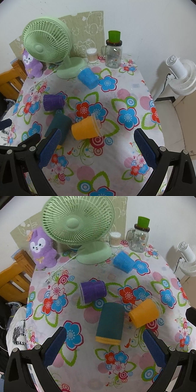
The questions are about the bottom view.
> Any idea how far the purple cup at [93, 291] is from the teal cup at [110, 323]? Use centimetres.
about 9.8 centimetres
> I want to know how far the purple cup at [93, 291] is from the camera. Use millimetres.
about 260 millimetres
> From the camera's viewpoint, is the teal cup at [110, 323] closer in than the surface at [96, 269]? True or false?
true
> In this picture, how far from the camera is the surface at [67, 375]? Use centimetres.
about 19.7 centimetres
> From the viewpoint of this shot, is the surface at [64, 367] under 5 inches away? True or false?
false
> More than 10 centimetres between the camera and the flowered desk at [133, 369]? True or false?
true
